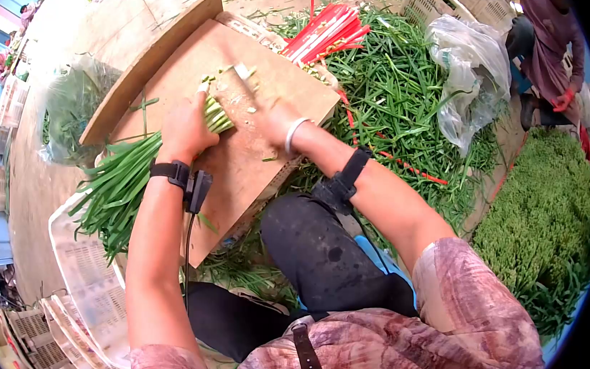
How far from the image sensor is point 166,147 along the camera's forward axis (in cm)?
27.5

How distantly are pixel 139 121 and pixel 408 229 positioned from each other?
553mm

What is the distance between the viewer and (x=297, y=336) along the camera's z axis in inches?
9.47

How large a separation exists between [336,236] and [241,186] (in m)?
0.187

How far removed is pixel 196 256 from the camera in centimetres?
39.4

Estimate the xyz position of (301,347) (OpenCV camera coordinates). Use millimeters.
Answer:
(13, 197, 213)

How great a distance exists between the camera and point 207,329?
0.364 m

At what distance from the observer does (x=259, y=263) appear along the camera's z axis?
74.1 centimetres

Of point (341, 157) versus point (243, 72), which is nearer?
point (341, 157)

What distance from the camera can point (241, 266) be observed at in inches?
29.11

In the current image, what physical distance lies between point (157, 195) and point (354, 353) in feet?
0.943

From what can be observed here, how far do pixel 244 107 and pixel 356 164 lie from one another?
0.811 feet

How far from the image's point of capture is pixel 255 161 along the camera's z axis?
0.392 meters

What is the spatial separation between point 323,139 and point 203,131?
0.186 meters

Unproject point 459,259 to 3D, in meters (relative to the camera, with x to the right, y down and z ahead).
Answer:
(0.160, 0.074, 0.159)

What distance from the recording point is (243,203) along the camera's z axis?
0.390m

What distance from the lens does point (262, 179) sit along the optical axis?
0.391 m

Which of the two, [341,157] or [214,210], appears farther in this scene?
[214,210]

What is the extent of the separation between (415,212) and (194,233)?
1.236ft

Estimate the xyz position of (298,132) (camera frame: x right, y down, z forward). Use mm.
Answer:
(5, -68, 283)
